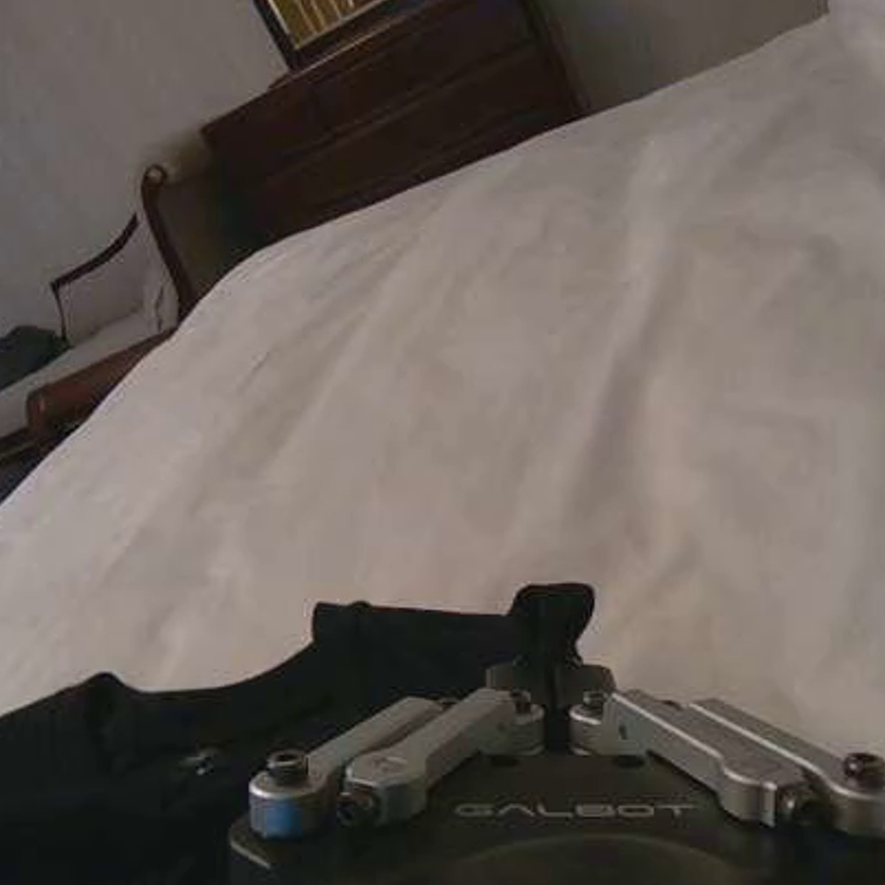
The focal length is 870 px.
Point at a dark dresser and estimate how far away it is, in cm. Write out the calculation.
Location: (456, 80)
Endpoints: (223, 175), (547, 36)
Size in pixels = sqrt((547 - 223)**2 + (175 - 36)**2) = 353 px
True size ~ 113.6 cm
Distance = focal length * true size / size in pixels = 870 * 113.6 / 353 = 280.0 cm
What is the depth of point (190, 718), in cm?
39.7
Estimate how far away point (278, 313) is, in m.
1.00
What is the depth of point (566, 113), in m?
2.63
